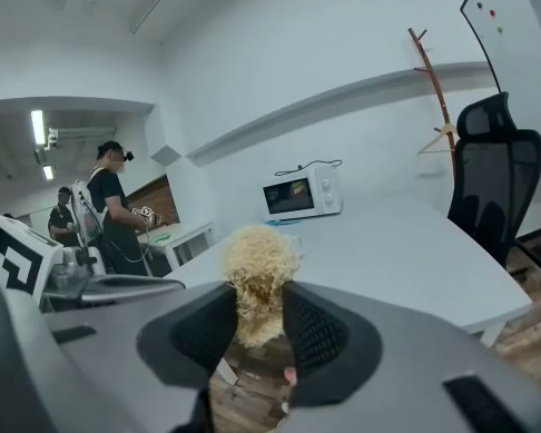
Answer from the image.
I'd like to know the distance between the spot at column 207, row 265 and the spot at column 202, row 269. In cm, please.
About 3.5 cm.

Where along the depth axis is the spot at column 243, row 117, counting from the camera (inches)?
46.0 in, roughly.

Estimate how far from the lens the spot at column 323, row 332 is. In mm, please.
69 mm, roughly.

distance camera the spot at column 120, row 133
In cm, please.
Its depth is about 214.6 cm.

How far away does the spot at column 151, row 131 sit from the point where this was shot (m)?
Roughly 1.421 m.

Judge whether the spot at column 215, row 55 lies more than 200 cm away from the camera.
no

